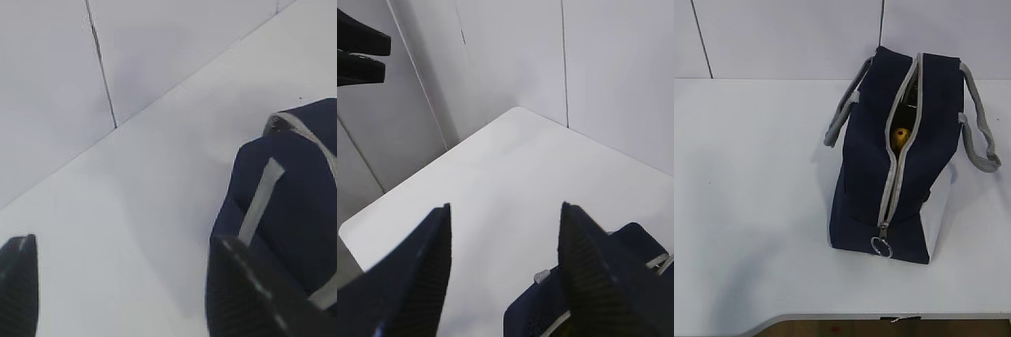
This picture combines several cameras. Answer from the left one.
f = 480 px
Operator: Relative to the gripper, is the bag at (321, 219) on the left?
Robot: no
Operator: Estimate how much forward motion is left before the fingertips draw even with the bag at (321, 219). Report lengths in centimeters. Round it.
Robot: 25
